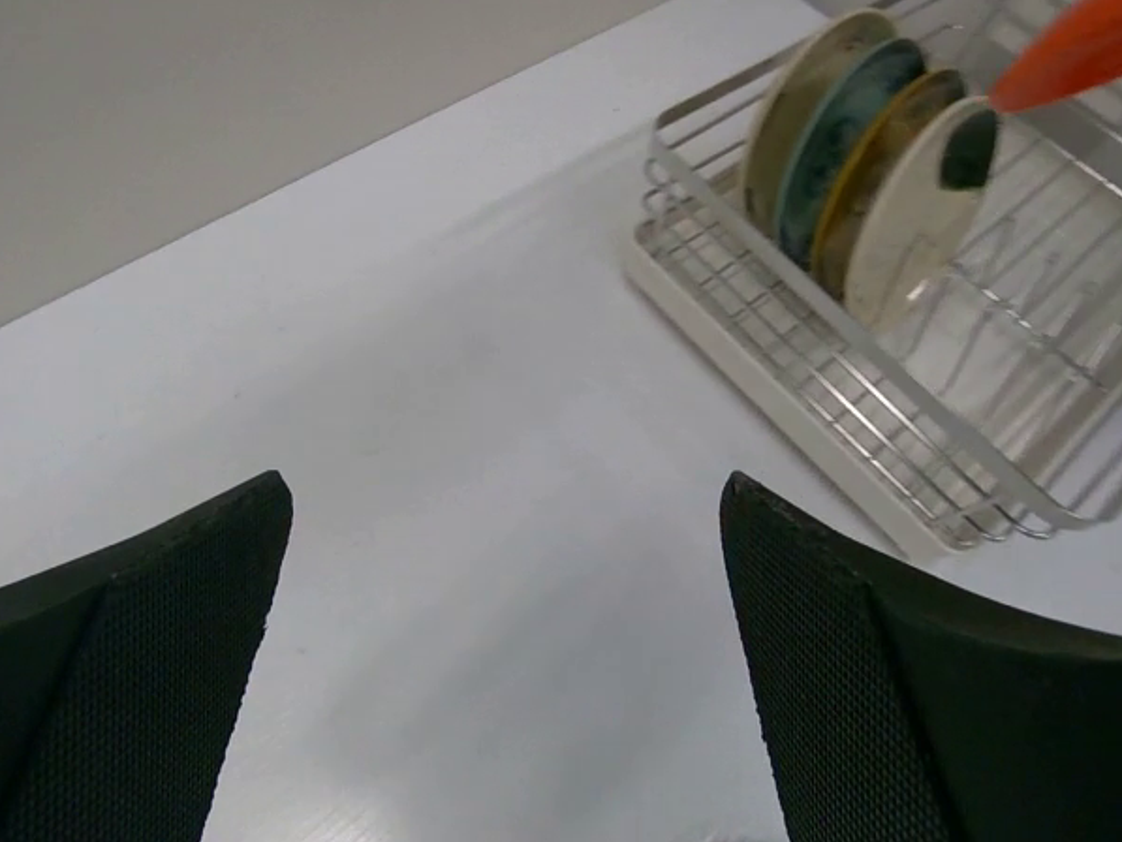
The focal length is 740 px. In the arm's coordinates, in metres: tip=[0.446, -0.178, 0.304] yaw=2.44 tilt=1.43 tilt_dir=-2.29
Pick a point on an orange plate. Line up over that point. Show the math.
Orange plate: at (1079, 55)
Going straight down, the gripper lands at: (457, 710)
Gap right in the picture ~ 0.183 m
Gap up in the picture ~ 0.156 m
Picture right, in the arm's axes = (cos(yaw), sin(yaw)) = (cos(2.44), sin(2.44)) = (-0.764, 0.645)
Picture up, in the arm's axes = (-sin(yaw), cos(yaw)) = (-0.645, -0.764)
Move = gap right * picture right + gap up * picture up = 0.183 * (-0.764, 0.645) + 0.156 * (-0.645, -0.764) = (-0.240, -0.001) m
New position = tip + move = (0.446, -0.178) + (-0.240, -0.001) = (0.206, -0.179) m
Distance to move = sqrt((-0.240)**2 + (-0.001)**2) = 0.240 m
Lined up before moving (within 0.02 m)? 0.240 >= 0.02, so no
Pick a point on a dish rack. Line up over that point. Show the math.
Dish rack: at (978, 459)
Going straight down, the gripper lands at: (457, 710)
Gap right in the picture ~ 0.242 m
Gap up in the picture ~ 0.097 m
Picture right, in the arm's axes = (cos(yaw), sin(yaw)) = (cos(2.44), sin(2.44)) = (-0.764, 0.645)
Picture up, in the arm's axes = (-sin(yaw), cos(yaw)) = (-0.645, -0.764)
Move = gap right * picture right + gap up * picture up = 0.242 * (-0.764, 0.645) + 0.097 * (-0.645, -0.764) = (-0.247, 0.082) m
New position = tip + move = (0.446, -0.178) + (-0.247, 0.082) = (0.199, -0.096) m
Distance to move = sqrt((-0.247)**2 + 0.082**2) = 0.260 m
Lined up before moving (within 0.02 m)? 0.260 >= 0.02, so no
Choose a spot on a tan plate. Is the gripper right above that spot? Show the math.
Tan plate: at (833, 51)
Going straight down, the gripper lands at: (457, 710)
Gap right in the picture ~ 0.193 m
Gap up in the picture ~ 0.331 m
Picture right, in the arm's axes = (cos(yaw), sin(yaw)) = (cos(2.44), sin(2.44)) = (-0.764, 0.645)
Picture up, in the arm's axes = (-sin(yaw), cos(yaw)) = (-0.645, -0.764)
Move = gap right * picture right + gap up * picture up = 0.193 * (-0.764, 0.645) + 0.331 * (-0.645, -0.764) = (-0.361, -0.128) m
New position = tip + move = (0.446, -0.178) + (-0.361, -0.128) = (0.085, -0.306) m
Distance to move = sqrt((-0.361)**2 + (-0.128)**2) = 0.383 m
Lined up (within 0.02 m)? 0.383 >= 0.02, so no
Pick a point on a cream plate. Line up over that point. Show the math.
Cream plate: at (929, 202)
Going straight down, the gripper lands at: (457, 710)
Gap right in the picture ~ 0.261 m
Gap up in the picture ~ 0.265 m
Picture right, in the arm's axes = (cos(yaw), sin(yaw)) = (cos(2.44), sin(2.44)) = (-0.764, 0.645)
Picture up, in the arm's axes = (-sin(yaw), cos(yaw)) = (-0.645, -0.764)
Move = gap right * picture right + gap up * picture up = 0.261 * (-0.764, 0.645) + 0.265 * (-0.645, -0.764) = (-0.370, -0.034) m
New position = tip + move = (0.446, -0.178) + (-0.370, -0.034) = (0.076, -0.212) m
Distance to move = sqrt((-0.370)**2 + (-0.034)**2) = 0.372 m
Lined up before moving (within 0.02 m)? 0.372 >= 0.02, so no
